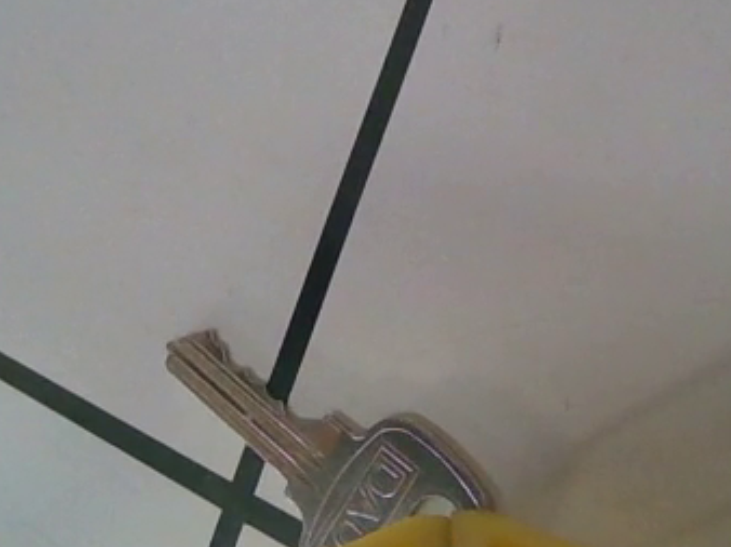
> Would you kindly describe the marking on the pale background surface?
Dark crossing lines
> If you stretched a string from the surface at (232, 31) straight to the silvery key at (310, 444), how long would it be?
2.5 in
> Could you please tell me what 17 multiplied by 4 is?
68
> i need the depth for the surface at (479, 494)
4.0 in
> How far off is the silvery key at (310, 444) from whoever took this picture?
4.5 in
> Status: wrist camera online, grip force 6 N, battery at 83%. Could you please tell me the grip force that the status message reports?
The reported grip force is 6 N.
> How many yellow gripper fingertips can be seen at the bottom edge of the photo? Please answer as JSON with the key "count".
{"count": 2}
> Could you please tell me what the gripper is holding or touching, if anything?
A silver key
